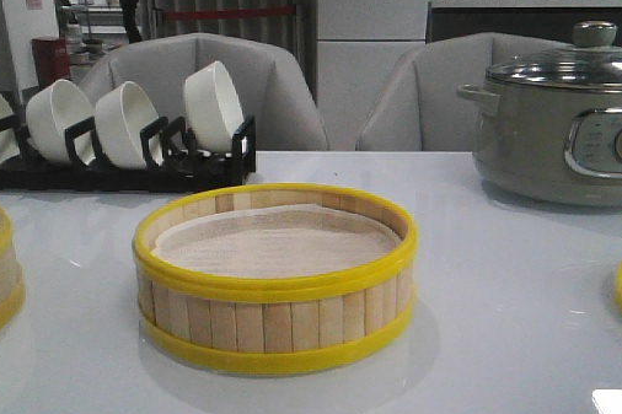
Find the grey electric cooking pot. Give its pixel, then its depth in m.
(591, 123), 0.631 m
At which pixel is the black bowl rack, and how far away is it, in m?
(0, 152), 0.852 m
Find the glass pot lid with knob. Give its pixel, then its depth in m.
(595, 59), 0.701 m
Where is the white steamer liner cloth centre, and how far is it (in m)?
(253, 242), 0.543 m
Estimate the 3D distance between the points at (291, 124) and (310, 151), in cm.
6.4
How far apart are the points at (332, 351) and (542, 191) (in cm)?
39.7
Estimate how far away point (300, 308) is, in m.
0.39
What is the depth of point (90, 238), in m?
0.64
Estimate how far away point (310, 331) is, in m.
0.39
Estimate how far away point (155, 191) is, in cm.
75.9
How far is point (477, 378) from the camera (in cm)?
40.5
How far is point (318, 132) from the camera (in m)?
0.99
